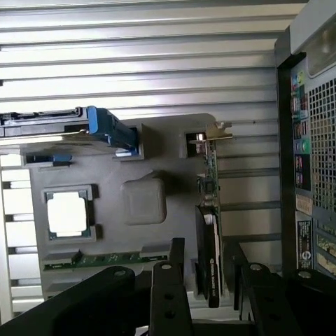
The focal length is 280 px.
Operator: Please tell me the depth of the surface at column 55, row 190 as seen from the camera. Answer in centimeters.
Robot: Its depth is about 31.9 cm.
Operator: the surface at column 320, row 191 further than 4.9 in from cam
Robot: Yes
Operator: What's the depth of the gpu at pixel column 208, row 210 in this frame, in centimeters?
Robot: That's 25.1 cm.
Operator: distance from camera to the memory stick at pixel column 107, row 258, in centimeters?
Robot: 31.6 cm or so.
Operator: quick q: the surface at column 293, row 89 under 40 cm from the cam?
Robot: Yes
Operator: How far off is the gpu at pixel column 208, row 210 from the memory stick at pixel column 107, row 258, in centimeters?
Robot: Best guess: 14.0 cm.
